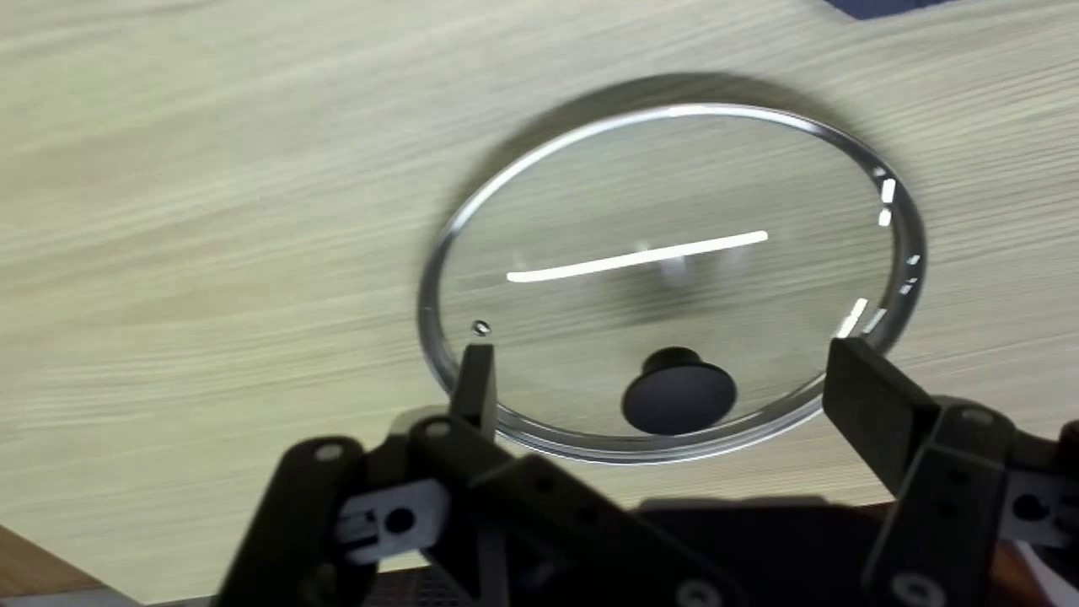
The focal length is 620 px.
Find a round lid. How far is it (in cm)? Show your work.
Position in the image: (695, 239)
Edge pixels: (420, 324), (923, 242)
Apparent size = √((923 − 420)² + (324 − 242)²) = 510 px
Physical size ≈ 27.8 cm
Distance from the camera = focal length × physical size / apparent size = 620 × 27.8 / 510 = 33.8 cm
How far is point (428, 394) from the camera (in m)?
0.415
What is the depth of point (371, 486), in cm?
11.1
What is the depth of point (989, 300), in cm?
35.9
